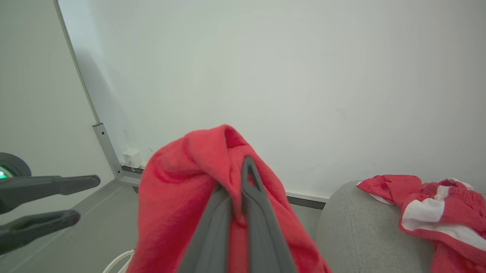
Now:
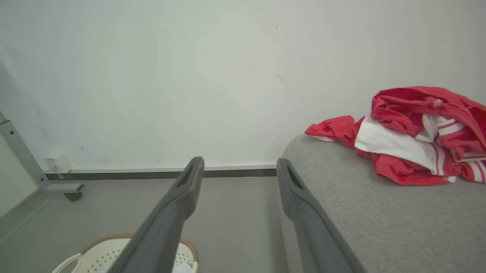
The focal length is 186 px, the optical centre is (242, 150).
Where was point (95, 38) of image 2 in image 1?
[172, 63]
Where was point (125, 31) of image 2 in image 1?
[196, 58]
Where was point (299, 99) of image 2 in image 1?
[360, 135]
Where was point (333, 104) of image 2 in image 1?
[403, 146]
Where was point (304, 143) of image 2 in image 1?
[354, 196]
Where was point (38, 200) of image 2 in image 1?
[113, 187]
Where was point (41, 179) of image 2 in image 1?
[118, 171]
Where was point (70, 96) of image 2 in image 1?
[148, 108]
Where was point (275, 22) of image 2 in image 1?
[341, 54]
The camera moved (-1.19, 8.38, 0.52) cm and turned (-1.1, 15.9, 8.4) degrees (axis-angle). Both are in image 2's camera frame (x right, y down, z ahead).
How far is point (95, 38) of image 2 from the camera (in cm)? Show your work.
In image 1: (172, 63)
Lens distortion: too large to triangulate
Depth ≈ 61.5 cm
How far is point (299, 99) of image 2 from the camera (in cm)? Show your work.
In image 1: (360, 135)
Lens distortion: small
With the camera's turn undone = (360, 135) rotated by (1.1, -15.9, -8.4) degrees = (294, 122)
Shift in y = 122 − 99 = 23 px
Pixels from centre = 122 − 150 = -28 px
Depth = (focal length × move down − pixels from centre × move ahead) / shift = (186 × 8.38 − (-28) × 0.52) / 23 = (1558.68 − (-14.56)) / 23 = 1573.24 / 23 = 68.4 cm
